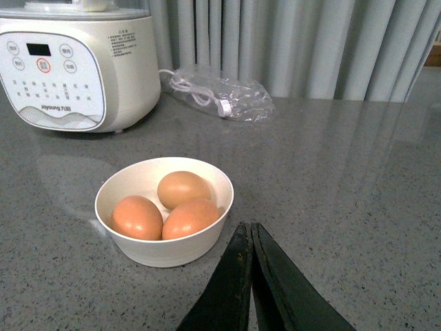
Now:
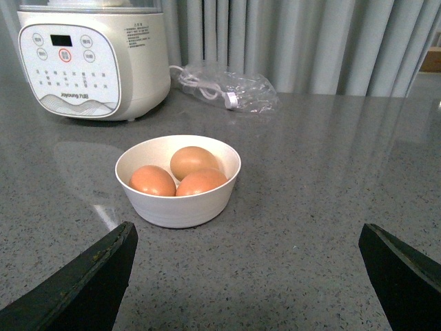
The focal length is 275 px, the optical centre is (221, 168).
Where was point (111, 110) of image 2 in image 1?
[96, 123]
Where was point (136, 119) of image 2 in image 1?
[123, 130]
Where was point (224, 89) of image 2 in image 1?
[217, 96]
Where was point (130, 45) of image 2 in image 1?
[115, 54]
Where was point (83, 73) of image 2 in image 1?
[64, 84]
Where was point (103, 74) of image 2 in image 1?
[86, 86]
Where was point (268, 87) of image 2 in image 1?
[263, 94]
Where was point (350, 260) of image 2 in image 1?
[352, 305]
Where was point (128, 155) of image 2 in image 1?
[110, 184]
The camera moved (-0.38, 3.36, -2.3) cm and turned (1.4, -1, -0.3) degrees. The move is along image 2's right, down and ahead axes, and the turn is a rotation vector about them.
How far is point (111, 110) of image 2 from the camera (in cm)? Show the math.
In image 1: (96, 123)
Lens distortion: small
Corrected for the turn = (96, 123) rotated by (-1.4, 1, 0.3) degrees = (102, 130)
Parallax in y = 130 - 110 = 20 px
Pixels from centre = 130 - 168 = -38 px
Depth = (focal length * move down - pixels from centre * move ahead) / parallax = (275 * 3.36 - (-38) * (-2.3)) / 20 = (924 - 87.4) / 20 = 836.6 / 20 = 41.8 cm
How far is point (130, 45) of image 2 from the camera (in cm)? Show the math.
In image 1: (115, 54)
Lens distortion: small
Corrected for the turn = (115, 54) rotated by (-1.4, 1, 0.3) degrees = (122, 62)
Parallax in y = 62 - 45 = 17 px
Pixels from centre = 62 - 168 = -106 px
Depth = (focal length * move down - pixels from centre * move ahead) / parallax = (275 * 3.36 - (-106) * (-2.3)) / 17 = (924 - 243.8) / 17 = 680.2 / 17 = 40.0 cm
